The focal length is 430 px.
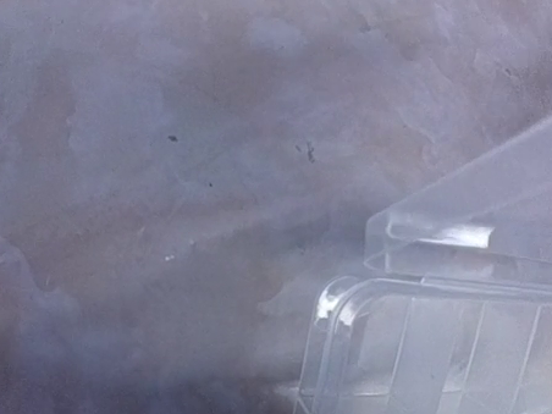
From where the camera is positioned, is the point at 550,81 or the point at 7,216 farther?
the point at 550,81

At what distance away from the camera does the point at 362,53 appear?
132mm

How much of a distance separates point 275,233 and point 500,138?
0.329 feet

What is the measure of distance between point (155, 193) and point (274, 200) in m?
0.030

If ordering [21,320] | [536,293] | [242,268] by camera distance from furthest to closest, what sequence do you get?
1. [536,293]
2. [242,268]
3. [21,320]

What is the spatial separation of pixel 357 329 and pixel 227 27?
0.092 m

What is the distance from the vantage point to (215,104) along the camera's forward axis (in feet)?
0.362

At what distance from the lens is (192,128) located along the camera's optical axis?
107mm

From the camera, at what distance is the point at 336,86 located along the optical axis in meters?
0.125

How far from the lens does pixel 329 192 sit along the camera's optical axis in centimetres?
11.7

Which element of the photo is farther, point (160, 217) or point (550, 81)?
point (550, 81)

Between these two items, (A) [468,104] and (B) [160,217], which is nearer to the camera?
(B) [160,217]

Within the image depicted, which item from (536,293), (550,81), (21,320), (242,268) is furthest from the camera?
(550,81)

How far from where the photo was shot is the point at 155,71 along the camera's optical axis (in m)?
0.106

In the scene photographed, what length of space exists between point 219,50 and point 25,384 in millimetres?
98

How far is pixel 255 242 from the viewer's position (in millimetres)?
107

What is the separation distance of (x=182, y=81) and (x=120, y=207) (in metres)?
0.037

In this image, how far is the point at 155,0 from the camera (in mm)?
110

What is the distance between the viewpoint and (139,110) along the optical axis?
0.338 ft

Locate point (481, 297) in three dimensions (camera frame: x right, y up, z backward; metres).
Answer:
(0.069, -0.030, -0.131)

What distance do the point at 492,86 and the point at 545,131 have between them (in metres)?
0.038

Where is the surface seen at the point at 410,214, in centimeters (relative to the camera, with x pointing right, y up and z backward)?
(4.1, -0.2, -12.6)

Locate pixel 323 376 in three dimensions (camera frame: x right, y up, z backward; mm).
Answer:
(12, -44, -105)
